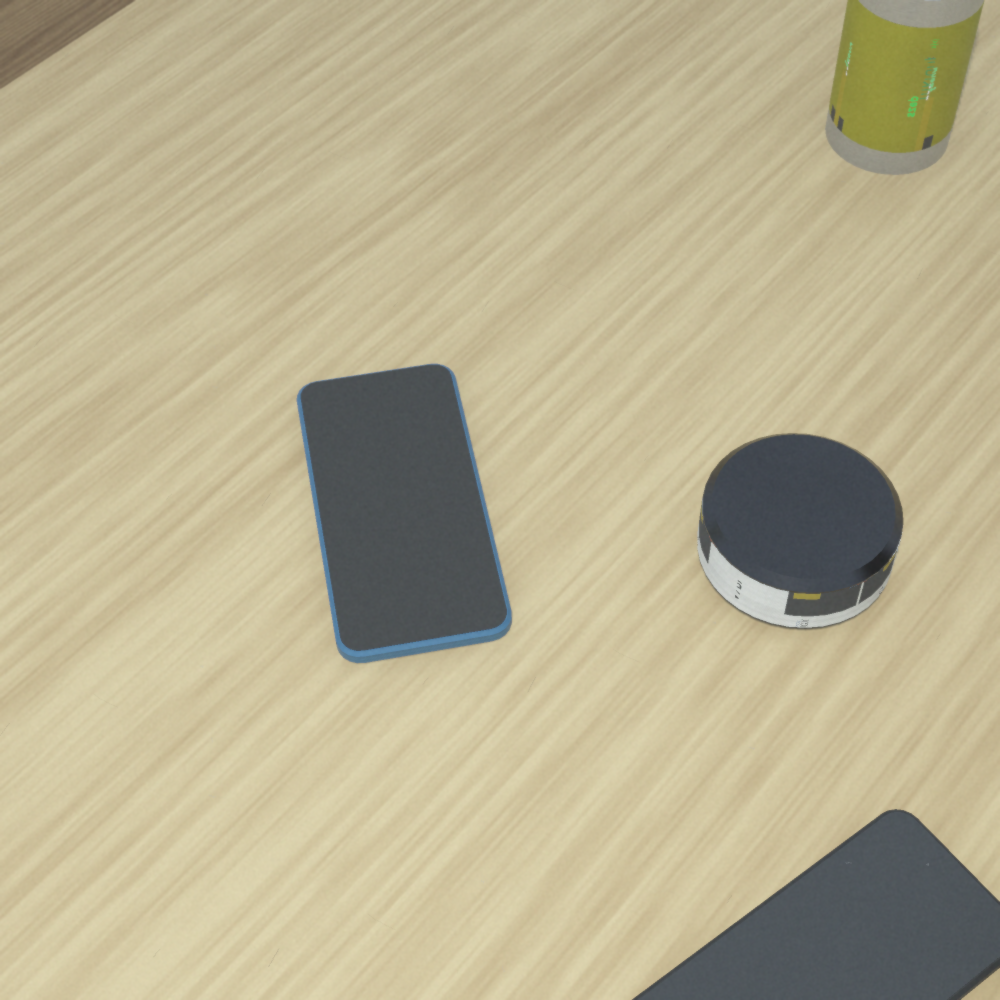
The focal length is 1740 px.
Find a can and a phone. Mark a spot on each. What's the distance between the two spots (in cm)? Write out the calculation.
Can: at (799, 530), depth ≈ 72.6 cm
Phone: at (401, 514), depth ≈ 76.7 cm
Gap in the image plane ≈ 16.9 cm
Depth gap = 76.7 - 72.6 = 4.1 cm
Straight-line distance = √(gap in the image plane² + depth gap²) = √(16.9² + 4.1²) = 17.4 cm
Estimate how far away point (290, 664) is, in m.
0.730
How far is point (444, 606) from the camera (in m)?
0.737
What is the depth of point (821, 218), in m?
0.890
